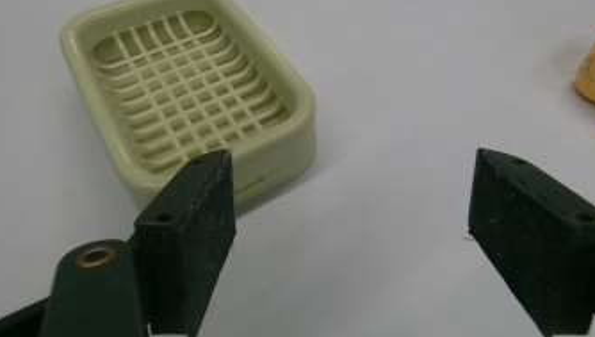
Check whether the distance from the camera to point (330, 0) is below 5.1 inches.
No.
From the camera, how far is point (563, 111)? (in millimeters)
204 millimeters.
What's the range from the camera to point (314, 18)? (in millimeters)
244 millimeters.
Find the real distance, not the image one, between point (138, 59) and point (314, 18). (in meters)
0.111 meters.
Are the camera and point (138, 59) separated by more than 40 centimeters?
No.
